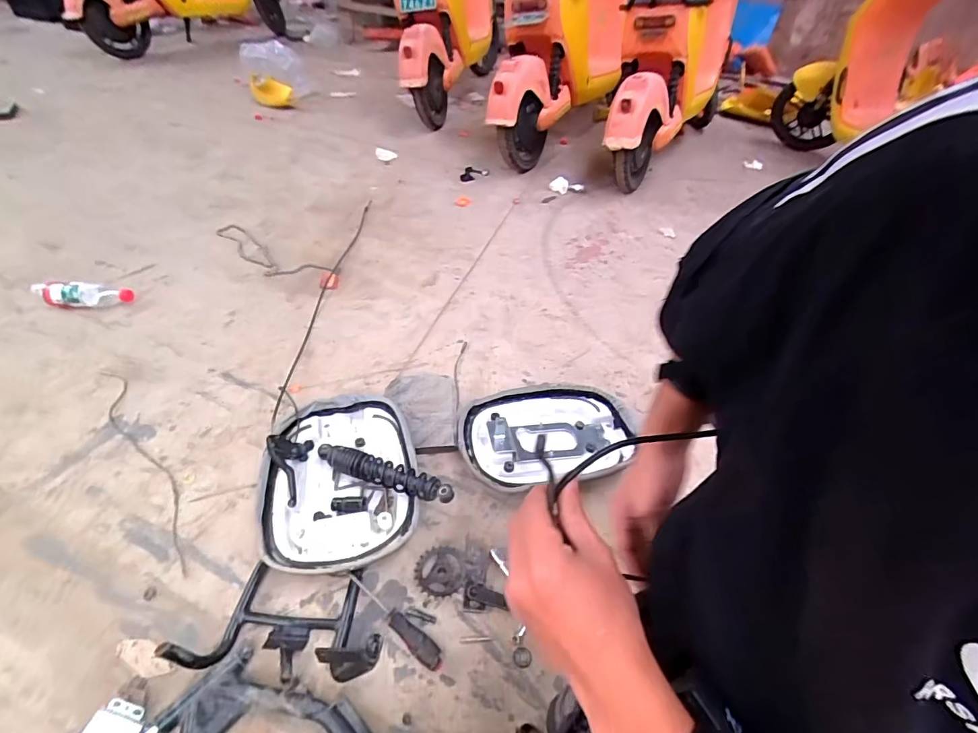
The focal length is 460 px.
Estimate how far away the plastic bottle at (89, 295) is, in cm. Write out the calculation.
Edges: (31, 290), (135, 293)
Real span across the view: about 26.6 cm
Span in the image = sqrt((135 - 31)^2 + (293 - 290)^2) = 104 px
Depth = focal length * real span / span in the image = 460 * 26.6 / 104 = 117.7 cm
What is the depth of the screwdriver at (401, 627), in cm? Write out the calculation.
Edges: (348, 573), (440, 666)
Real span across the view: about 20.2 cm
Span in the image = sqrt((440 - 348)^2 + (666 - 573)^2) = 131 px
Depth = focal length * real span / span in the image = 460 * 20.2 / 131 = 70.9 cm
